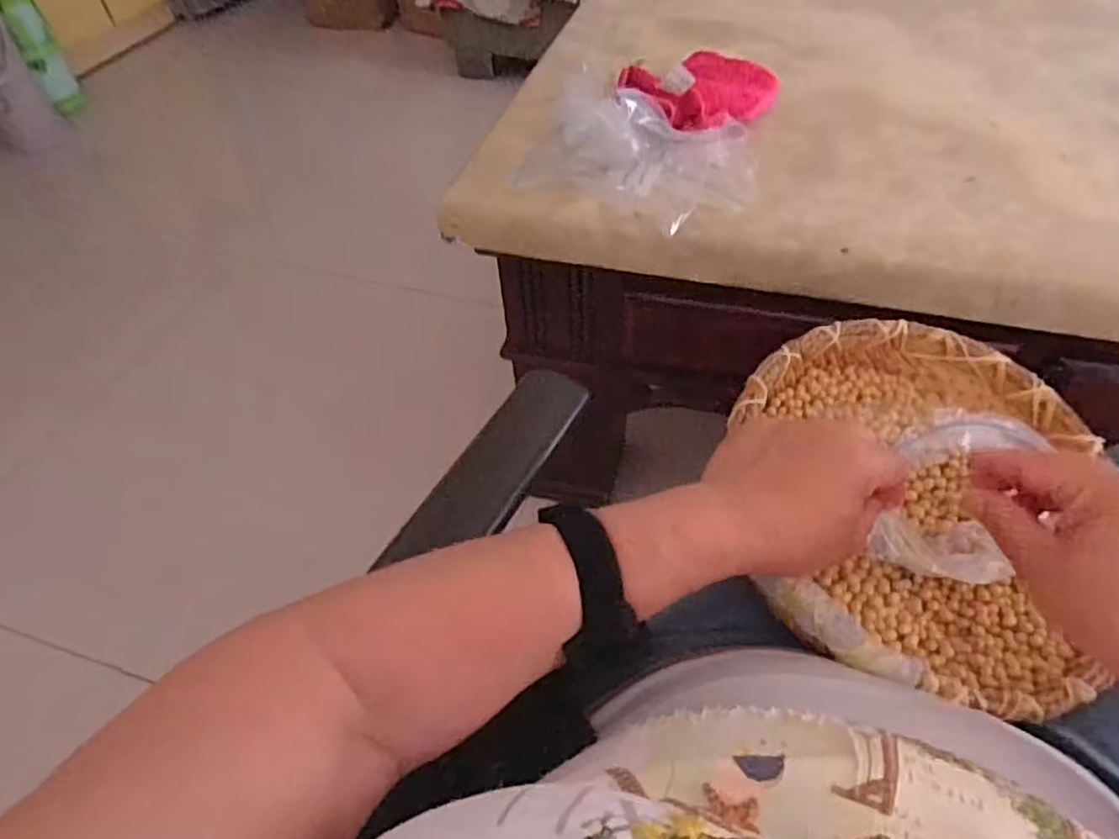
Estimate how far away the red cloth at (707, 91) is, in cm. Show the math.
Edge pixels: (618, 89), (764, 66)
Actual size: about 14.5 cm
Size in the image = sqrt((764 - 618)^2 + (89 - 66)^2) = 148 px
Focal length: about 670 px
Distance from the camera = focal length * actual size / size in the image = 670 * 14.5 / 148 = 65.6 cm
